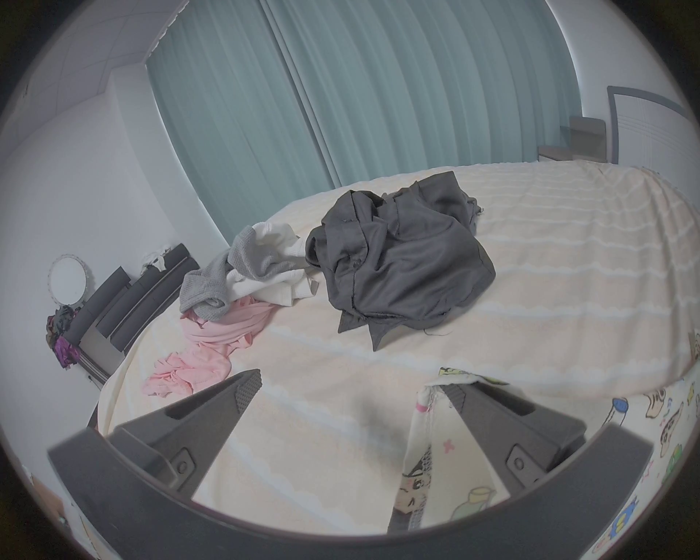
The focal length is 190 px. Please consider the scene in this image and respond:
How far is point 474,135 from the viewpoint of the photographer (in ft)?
2.595

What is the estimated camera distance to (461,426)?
10.4 cm

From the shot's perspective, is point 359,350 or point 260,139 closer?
point 359,350

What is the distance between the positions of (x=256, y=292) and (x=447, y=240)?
27.7cm

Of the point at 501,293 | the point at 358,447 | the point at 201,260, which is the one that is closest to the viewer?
the point at 358,447

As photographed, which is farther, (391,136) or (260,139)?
(260,139)

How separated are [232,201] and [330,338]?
6.561ft

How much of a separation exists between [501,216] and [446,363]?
33.6cm

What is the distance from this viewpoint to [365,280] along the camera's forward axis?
0.667 feet

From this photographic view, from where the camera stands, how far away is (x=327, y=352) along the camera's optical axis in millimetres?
213

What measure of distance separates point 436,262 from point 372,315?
0.090 meters

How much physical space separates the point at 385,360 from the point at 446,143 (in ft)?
4.083

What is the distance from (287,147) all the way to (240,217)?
956mm

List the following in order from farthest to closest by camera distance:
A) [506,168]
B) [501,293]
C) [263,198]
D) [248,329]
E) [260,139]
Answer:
[263,198]
[260,139]
[506,168]
[248,329]
[501,293]

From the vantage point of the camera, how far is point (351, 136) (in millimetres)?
1017

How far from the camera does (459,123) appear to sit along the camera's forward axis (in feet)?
2.553

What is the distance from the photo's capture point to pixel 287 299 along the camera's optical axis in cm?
29.9

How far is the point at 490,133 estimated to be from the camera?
2.449 feet

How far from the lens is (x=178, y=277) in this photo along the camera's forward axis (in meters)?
1.480

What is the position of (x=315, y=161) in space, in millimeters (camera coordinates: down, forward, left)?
(-826, 1170, 239)

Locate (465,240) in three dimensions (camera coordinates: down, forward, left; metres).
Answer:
(-0.047, 0.198, -0.135)

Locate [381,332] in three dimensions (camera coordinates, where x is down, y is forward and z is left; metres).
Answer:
(0.055, 0.194, -0.033)

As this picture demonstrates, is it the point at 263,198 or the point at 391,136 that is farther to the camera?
the point at 263,198
